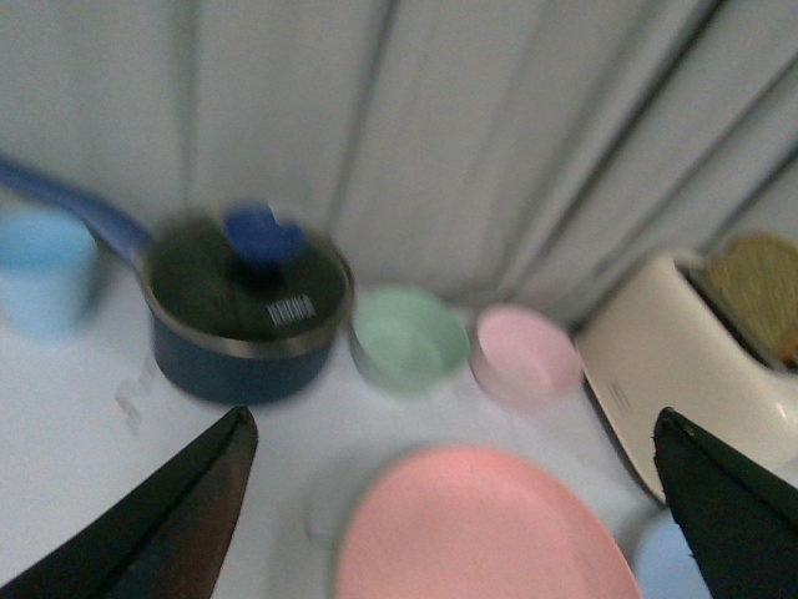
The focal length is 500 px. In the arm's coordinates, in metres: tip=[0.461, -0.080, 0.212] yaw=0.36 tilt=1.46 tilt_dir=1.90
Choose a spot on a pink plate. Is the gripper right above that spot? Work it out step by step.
Pink plate: pixel (464, 523)
Going straight down, the gripper lands: below the image
Gap right in the image: about 0.137 m
Gap up in the image: about 0.145 m
Image right, in the arm's axes = (cos(yaw), sin(yaw)) = (cos(0.36), sin(0.36)) = (0.936, 0.352)
Image up, in the arm's axes = (-sin(yaw), cos(yaw)) = (-0.352, 0.936)
Move = gap right * image right + gap up * image up = 0.137 * (0.936, 0.352) + 0.145 * (-0.352, 0.936) = (0.077, 0.184) m
Goal = tip + move = (0.461, -0.080) + (0.077, 0.184) = (0.538, 0.104) m
Length of the move = sqrt(0.077^2 + 0.184^2) = 0.199 m
Lined up (within 0.02 m)? 0.199 >= 0.02, so no
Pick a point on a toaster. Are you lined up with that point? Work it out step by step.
Toaster: pixel (657, 348)
Going straight down, the gripper lands: below the image
Gap right in the image: about 0.306 m
Gap up in the image: about 0.293 m
Image right, in the arm's axes = (cos(yaw), sin(yaw)) = (cos(0.36), sin(0.36)) = (0.936, 0.352)
Image up, in the arm's axes = (-sin(yaw), cos(yaw)) = (-0.352, 0.936)
Move = gap right * image right + gap up * image up = 0.306 * (0.936, 0.352) + 0.293 * (-0.352, 0.936) = (0.183, 0.382) m
Goal = tip + move = (0.461, -0.080) + (0.183, 0.382) = (0.644, 0.302) m
Length of the move = sqrt(0.183^2 + 0.382^2) = 0.424 m
Lined up (within 0.02 m)? 0.424 >= 0.02, so no
